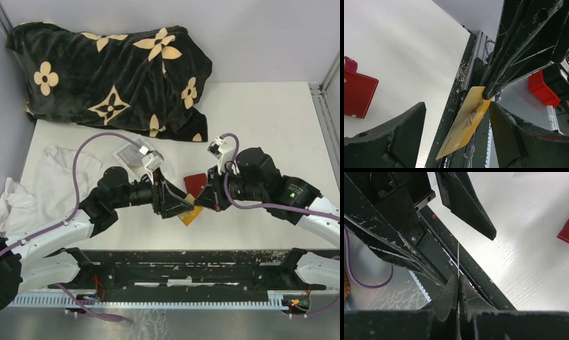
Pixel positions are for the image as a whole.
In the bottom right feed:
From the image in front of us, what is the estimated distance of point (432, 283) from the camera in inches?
17.62

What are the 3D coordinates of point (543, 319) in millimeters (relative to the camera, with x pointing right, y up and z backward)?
(16, -12, -33)

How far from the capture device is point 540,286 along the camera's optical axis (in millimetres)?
313

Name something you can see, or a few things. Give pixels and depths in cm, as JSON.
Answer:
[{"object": "card", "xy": [458, 255], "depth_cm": 40.5}]

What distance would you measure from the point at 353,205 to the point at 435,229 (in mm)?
342

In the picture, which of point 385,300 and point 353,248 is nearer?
point 385,300

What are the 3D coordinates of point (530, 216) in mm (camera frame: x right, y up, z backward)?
(135, 73, -327)

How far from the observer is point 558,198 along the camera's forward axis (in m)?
0.301

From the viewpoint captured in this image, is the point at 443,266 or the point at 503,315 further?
the point at 443,266

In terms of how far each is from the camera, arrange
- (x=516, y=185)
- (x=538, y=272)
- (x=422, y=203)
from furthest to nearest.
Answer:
(x=516, y=185), (x=538, y=272), (x=422, y=203)

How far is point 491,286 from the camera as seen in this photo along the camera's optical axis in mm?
368

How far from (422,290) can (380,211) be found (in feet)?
1.104

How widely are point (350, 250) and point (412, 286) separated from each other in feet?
1.183

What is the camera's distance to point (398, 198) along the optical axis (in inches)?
6.48

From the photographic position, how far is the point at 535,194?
0.322 metres

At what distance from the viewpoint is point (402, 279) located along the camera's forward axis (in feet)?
1.691

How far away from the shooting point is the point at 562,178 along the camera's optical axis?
0.980 ft

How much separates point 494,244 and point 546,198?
0.122 metres
